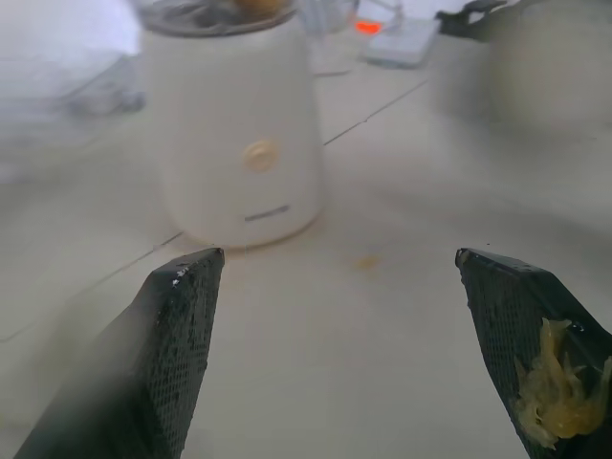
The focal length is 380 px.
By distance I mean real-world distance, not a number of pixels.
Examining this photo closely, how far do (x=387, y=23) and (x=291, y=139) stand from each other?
1.807 feet

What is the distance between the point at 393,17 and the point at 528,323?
2.527 ft

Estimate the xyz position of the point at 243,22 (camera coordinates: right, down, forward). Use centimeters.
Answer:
(-3.4, -12.0, 21.5)

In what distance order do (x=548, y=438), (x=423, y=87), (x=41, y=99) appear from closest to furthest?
(x=548, y=438) < (x=41, y=99) < (x=423, y=87)

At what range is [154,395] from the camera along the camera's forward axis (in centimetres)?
5.7

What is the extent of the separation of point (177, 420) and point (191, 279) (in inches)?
1.02

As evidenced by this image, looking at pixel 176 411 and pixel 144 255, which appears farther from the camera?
pixel 144 255

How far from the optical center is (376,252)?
0.28m

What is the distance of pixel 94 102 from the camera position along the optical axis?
1.516 ft

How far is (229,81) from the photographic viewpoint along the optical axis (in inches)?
8.58

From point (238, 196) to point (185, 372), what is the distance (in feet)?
0.66

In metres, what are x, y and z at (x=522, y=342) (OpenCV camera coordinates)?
(0.042, 0.022, 0.071)

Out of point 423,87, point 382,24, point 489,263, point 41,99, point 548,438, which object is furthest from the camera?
point 382,24

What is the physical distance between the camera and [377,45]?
58.1 centimetres

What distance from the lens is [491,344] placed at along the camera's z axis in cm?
8.2

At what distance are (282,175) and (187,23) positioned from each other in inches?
4.32

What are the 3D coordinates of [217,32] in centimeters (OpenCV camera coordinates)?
(-4.8, -11.3, 21.2)

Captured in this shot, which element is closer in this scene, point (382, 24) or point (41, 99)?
point (41, 99)

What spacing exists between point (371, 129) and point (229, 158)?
0.23 meters

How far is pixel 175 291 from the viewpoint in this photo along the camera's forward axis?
6.9 centimetres

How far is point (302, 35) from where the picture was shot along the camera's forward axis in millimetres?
240

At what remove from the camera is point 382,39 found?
0.60m

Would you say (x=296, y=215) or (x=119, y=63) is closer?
(x=296, y=215)
